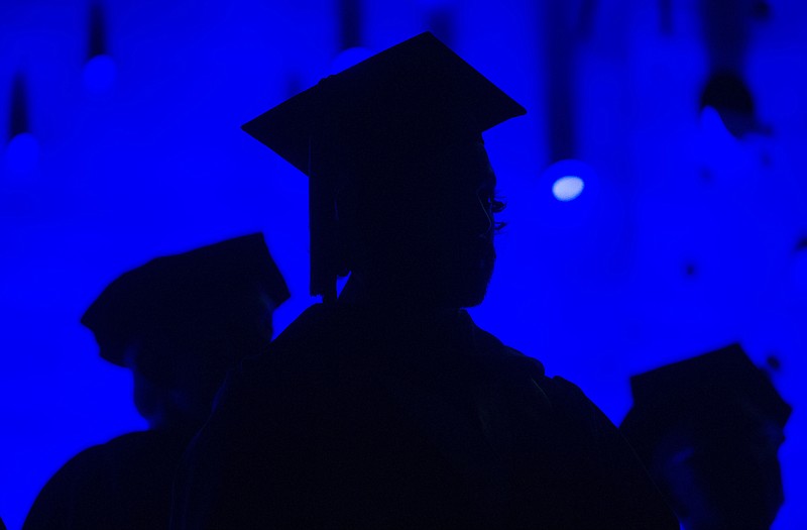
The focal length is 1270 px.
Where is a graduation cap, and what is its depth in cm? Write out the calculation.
Position in the image: (376, 127)
Edge pixels: (308, 176), (469, 65)
Size in the image = sqrt((469 - 308)**2 + (176 - 65)**2) = 196 px
Physical size ~ 18.5 cm
Distance from the camera = focal length * physical size / size in the image = 1270 * 18.5 / 196 = 119.9 cm
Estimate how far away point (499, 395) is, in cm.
112.5
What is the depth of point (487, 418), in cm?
109.5
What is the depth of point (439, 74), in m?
1.210
